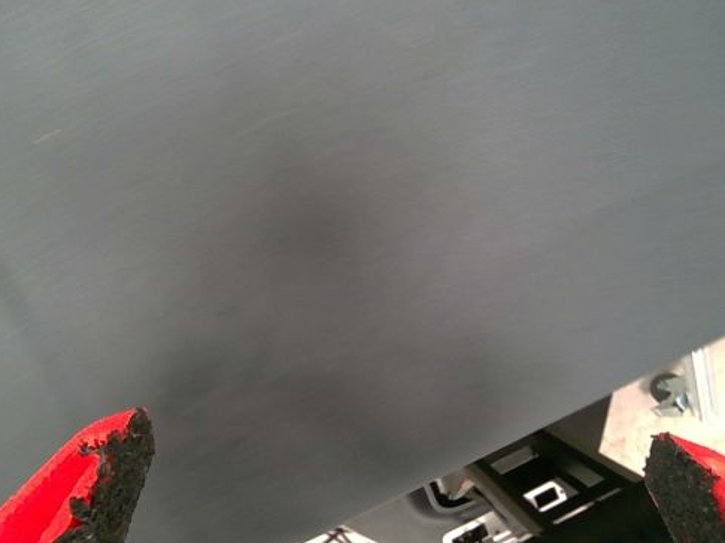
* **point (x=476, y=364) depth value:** 176mm
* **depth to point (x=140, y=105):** 135mm
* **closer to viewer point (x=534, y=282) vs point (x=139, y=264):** Point (x=139, y=264)
